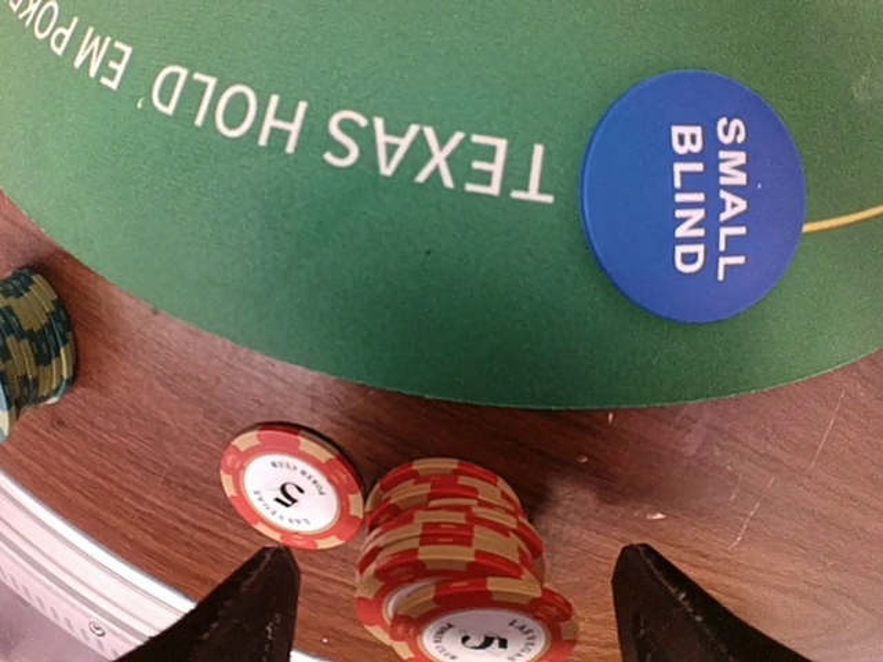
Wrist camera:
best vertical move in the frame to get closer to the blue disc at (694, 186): up
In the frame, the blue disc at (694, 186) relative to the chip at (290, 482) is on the right.
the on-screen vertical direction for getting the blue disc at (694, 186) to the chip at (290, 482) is down
